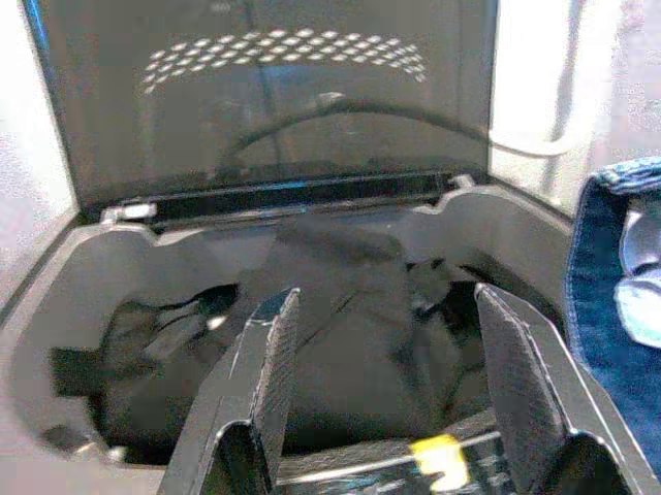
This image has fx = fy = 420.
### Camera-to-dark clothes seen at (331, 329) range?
Around 27.4 cm

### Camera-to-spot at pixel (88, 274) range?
Around 34.7 cm

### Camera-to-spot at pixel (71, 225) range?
Around 37.2 cm

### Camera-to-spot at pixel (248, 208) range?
Around 42.2 cm

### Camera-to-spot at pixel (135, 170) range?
Around 40.0 cm

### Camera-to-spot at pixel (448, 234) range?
Around 44.9 cm

